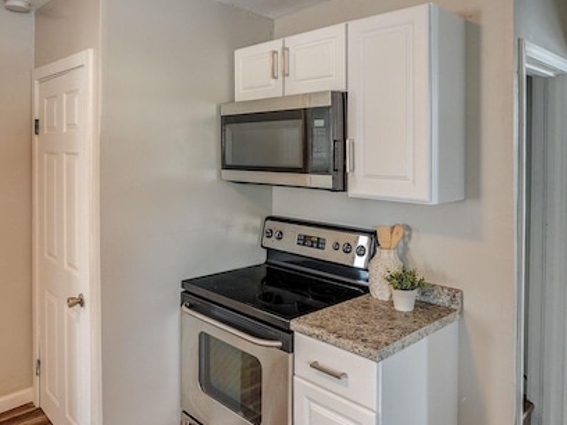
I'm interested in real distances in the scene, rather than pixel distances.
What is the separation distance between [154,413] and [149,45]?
1.77 m

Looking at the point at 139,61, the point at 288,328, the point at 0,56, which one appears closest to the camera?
the point at 288,328

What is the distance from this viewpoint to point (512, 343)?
187 centimetres

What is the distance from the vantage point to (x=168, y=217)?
2.37m

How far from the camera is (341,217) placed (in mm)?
2507

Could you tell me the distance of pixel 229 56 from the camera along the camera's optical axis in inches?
102

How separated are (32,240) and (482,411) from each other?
2553 millimetres

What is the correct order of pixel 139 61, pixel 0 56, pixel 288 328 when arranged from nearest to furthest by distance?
pixel 288 328 → pixel 139 61 → pixel 0 56

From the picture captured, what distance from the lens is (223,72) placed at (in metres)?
2.57

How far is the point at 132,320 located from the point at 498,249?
1.64 meters

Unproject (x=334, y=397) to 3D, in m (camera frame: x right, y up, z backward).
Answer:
(0.18, -0.67, -1.71)

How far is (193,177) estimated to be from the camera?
247 cm

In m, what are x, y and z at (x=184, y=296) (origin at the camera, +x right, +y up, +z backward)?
(-0.51, -0.43, -2.42)

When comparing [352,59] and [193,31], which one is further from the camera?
[193,31]

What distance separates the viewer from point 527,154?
259 cm

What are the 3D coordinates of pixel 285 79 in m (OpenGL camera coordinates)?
(0.01, 0.61, -2.26)

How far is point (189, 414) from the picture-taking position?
2.38m

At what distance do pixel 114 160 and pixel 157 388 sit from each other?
1133mm

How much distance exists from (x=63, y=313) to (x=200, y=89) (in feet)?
4.49

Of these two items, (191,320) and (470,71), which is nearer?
(470,71)

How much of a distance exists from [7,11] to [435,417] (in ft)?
9.68

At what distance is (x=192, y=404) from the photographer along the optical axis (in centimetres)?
235
